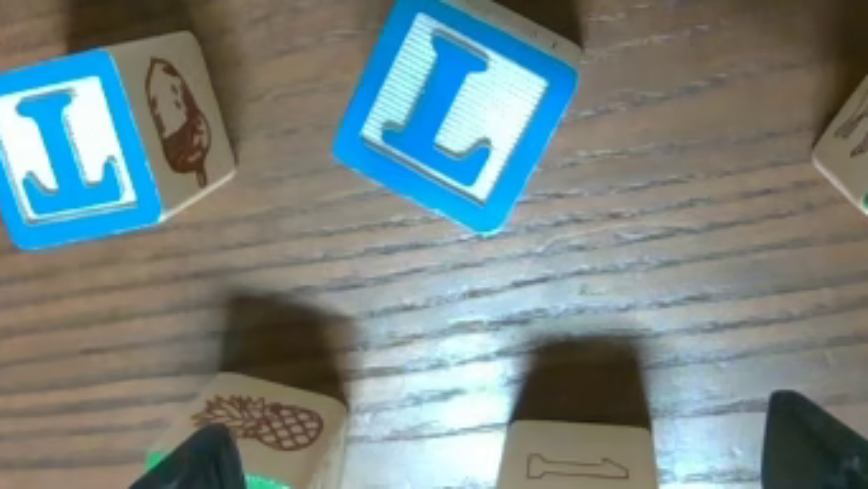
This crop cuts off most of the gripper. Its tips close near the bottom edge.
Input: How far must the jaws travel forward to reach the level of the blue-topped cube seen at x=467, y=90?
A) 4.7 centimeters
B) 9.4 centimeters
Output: A) 4.7 centimeters
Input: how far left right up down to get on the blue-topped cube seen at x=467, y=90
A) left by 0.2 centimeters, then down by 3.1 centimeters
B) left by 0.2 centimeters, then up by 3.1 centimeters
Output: B) left by 0.2 centimeters, then up by 3.1 centimeters
